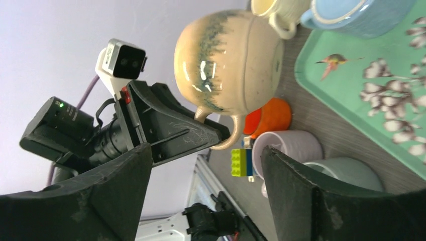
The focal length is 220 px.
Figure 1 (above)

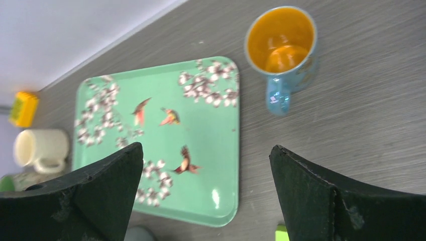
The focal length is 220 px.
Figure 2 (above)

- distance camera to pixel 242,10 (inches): 16.0
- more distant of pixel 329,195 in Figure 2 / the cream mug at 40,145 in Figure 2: cream mug at 40,145 in Figure 2
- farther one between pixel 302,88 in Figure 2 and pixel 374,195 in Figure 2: pixel 302,88 in Figure 2
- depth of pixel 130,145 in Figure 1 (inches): 9.4
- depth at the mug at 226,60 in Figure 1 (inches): 7.0
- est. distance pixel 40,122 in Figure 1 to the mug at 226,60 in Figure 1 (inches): 8.5
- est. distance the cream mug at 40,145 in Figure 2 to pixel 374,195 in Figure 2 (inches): 26.6
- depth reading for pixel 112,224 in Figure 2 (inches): 4.0
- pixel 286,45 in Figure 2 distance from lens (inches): 13.9
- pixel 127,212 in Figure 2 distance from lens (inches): 4.8
